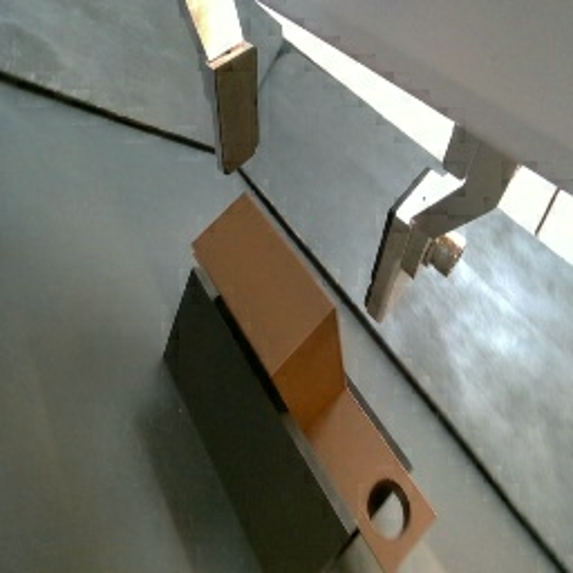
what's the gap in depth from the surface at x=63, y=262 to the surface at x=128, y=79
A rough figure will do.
About 7 inches further away.
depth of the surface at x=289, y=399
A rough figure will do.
6 inches or so.
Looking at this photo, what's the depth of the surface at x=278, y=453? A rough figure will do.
It's 6 inches away.
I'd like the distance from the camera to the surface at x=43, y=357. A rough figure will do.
7 inches or so.
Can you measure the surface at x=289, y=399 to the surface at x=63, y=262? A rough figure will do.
That's roughly 6 inches.
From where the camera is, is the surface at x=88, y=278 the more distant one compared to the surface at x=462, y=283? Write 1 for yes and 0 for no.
0
